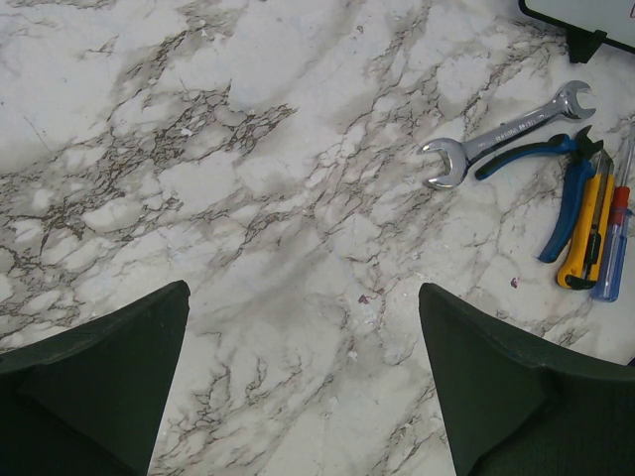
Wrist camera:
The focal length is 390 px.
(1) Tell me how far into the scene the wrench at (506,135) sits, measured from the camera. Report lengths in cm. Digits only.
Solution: 37.3
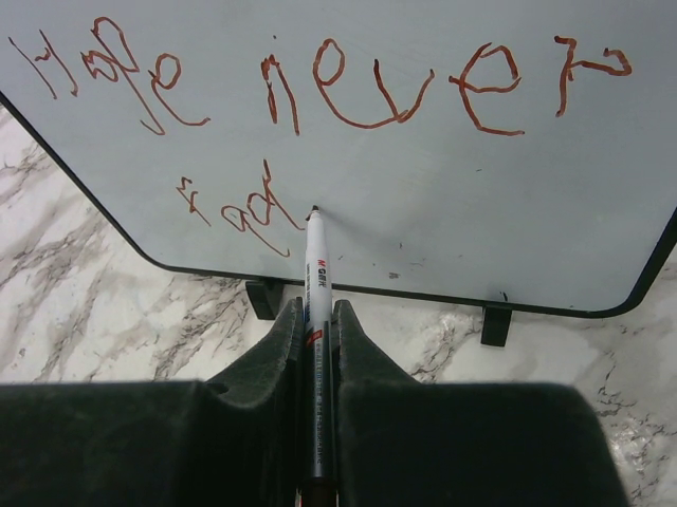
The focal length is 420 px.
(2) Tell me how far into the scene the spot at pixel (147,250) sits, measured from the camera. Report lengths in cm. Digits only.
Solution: 27.3
